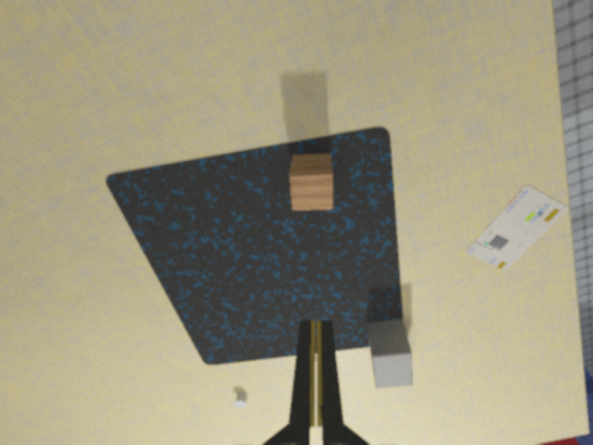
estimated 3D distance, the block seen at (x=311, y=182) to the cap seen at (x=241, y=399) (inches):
14
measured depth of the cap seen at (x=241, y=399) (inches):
19
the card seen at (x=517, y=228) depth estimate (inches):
13
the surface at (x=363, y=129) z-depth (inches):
11
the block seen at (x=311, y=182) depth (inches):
11
